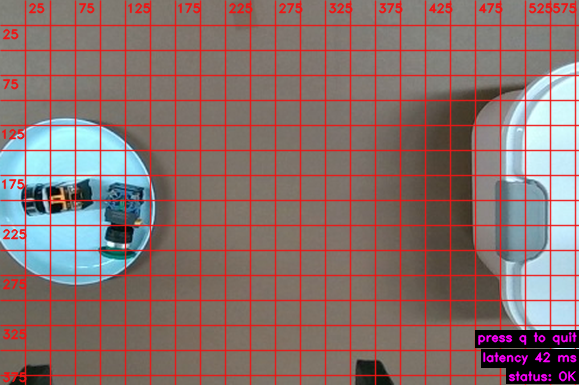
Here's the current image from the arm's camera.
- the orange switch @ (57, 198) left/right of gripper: Left
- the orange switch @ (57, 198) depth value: 21.2 inches
